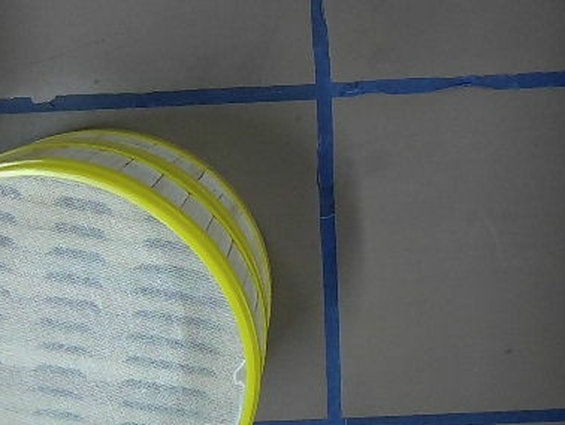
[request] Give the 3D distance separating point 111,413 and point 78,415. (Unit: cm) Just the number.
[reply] 2.0
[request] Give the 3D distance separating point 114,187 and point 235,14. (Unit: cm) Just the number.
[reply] 15.9
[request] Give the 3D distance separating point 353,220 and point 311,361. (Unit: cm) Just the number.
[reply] 10.7
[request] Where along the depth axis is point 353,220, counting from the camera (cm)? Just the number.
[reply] 46.9
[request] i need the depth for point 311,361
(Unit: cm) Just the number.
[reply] 49.4
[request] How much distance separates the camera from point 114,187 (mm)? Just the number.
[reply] 341
